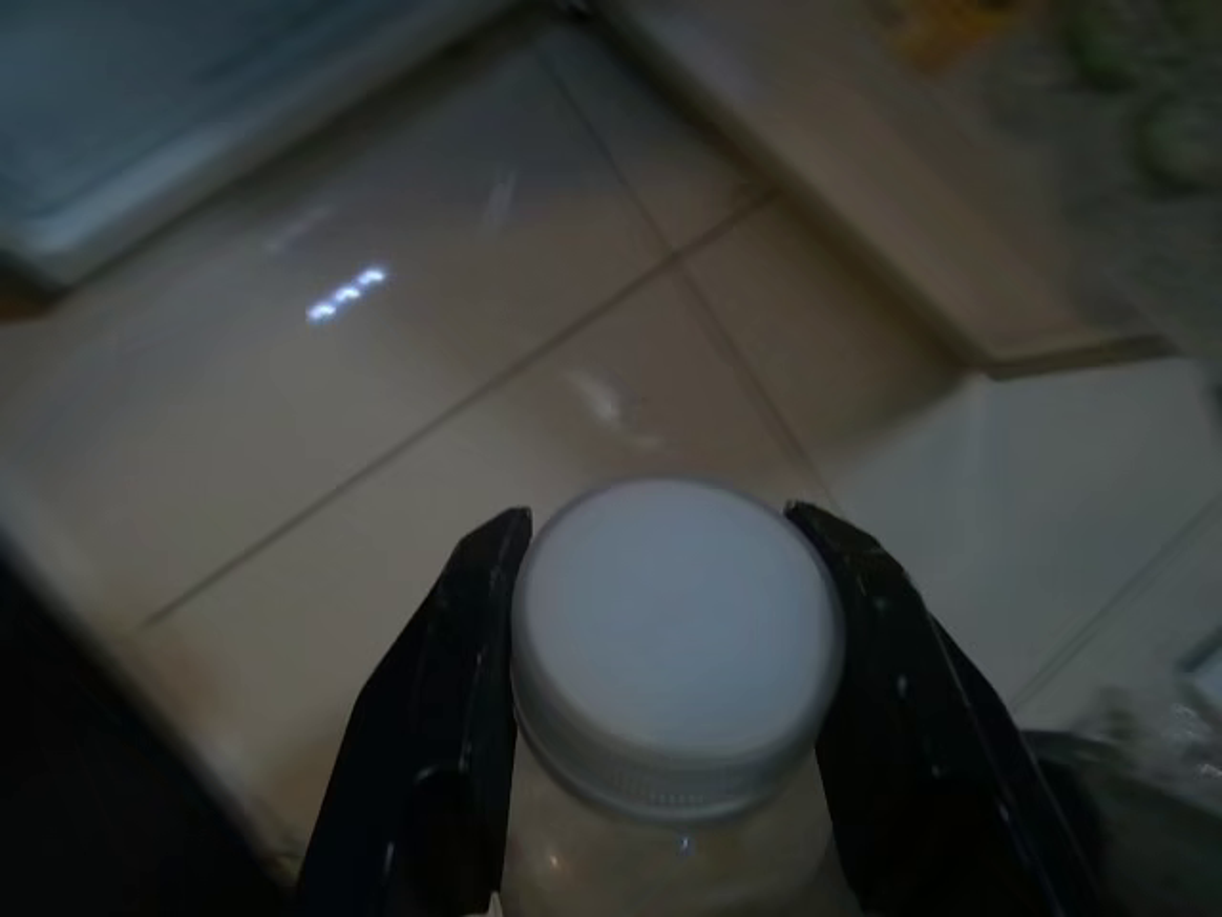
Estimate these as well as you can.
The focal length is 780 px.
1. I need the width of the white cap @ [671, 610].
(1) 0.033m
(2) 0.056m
(1)
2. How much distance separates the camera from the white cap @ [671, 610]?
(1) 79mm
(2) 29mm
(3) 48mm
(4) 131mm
(1)
